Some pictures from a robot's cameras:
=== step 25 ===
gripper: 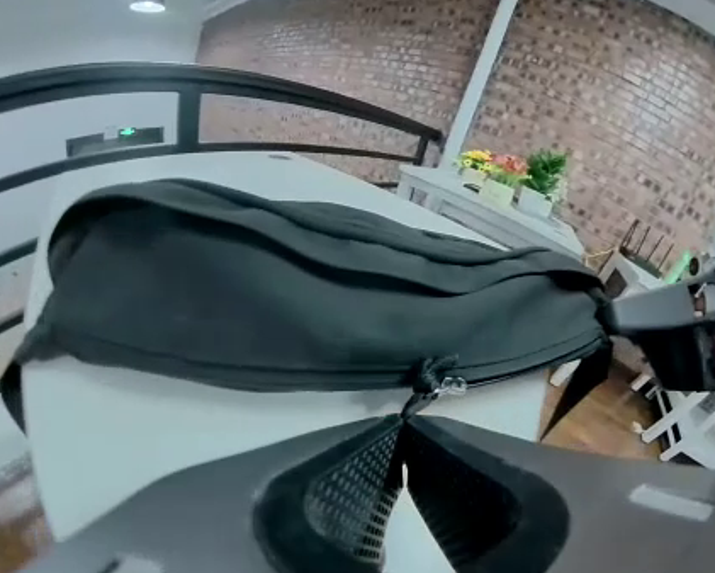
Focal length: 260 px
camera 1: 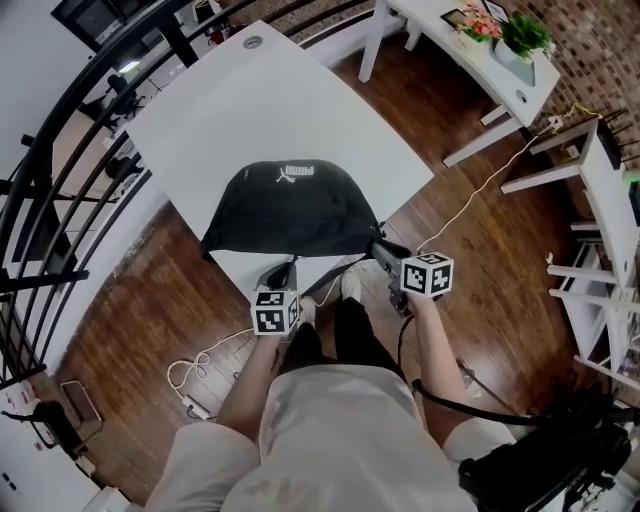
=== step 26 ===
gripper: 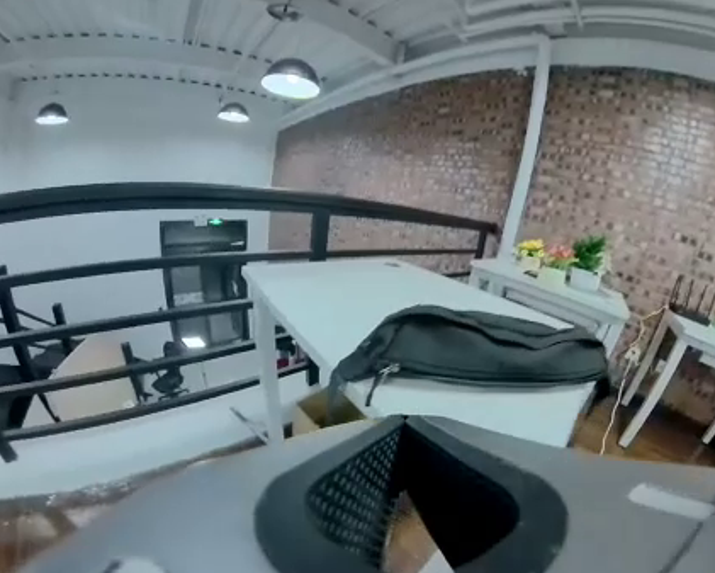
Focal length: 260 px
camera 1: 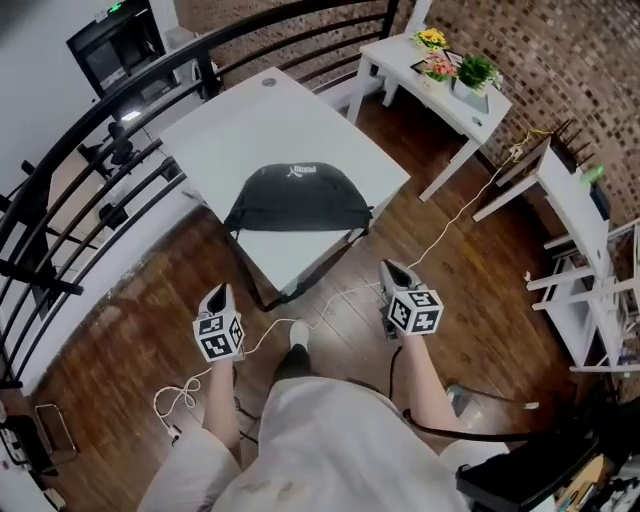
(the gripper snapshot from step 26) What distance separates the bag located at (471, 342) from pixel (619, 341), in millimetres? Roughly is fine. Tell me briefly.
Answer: roughly 1869 millimeters
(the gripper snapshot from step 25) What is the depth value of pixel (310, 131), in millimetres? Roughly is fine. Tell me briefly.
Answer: It's roughly 2434 millimeters from the lens.
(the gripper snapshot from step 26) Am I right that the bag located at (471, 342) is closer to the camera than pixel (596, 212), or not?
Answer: yes
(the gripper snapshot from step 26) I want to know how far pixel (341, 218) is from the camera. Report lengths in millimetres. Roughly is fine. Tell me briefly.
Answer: About 3679 millimeters from the camera.
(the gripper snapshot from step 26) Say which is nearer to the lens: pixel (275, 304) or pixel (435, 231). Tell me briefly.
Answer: I'd say pixel (275, 304).
